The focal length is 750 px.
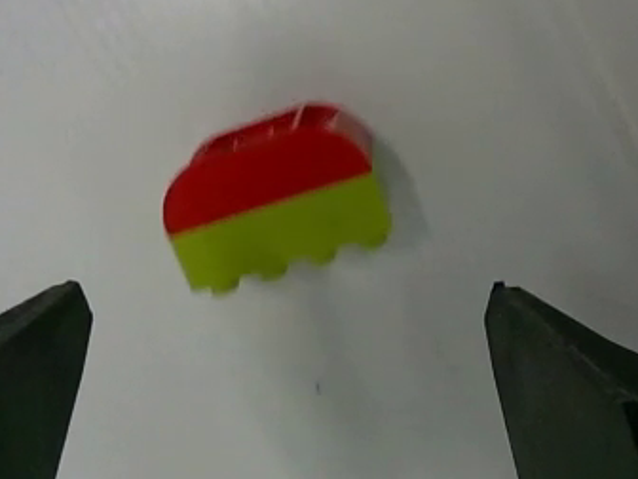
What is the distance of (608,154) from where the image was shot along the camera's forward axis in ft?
0.751

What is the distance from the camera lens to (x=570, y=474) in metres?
0.107

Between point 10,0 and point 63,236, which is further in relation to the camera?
point 63,236

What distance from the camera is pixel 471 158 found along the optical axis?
0.233m

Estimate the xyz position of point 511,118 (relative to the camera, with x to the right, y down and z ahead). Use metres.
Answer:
(0.059, -0.037, 0.227)

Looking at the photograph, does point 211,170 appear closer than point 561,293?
Yes

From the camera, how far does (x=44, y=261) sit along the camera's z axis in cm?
25.8

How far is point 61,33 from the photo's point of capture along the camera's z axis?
8.99 inches

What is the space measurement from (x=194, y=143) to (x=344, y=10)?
0.063 metres

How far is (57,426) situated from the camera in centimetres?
13.9

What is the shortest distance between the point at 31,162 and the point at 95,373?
3.19 inches

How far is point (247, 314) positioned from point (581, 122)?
12.6cm

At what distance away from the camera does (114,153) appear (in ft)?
0.793

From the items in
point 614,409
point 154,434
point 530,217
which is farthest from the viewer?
point 154,434

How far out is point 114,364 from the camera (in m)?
0.272

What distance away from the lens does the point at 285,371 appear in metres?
0.267

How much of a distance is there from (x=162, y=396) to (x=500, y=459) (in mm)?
126

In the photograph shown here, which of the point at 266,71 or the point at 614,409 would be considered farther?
the point at 266,71

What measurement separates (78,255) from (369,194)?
10.9cm

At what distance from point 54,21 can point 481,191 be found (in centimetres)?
14.4

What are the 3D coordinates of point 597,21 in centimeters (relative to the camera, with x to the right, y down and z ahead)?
(8.0, -6.3, 21.1)

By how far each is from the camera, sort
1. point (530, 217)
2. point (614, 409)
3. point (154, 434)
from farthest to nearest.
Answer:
point (154, 434), point (530, 217), point (614, 409)

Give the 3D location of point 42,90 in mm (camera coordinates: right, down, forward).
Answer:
(-88, -48, 236)
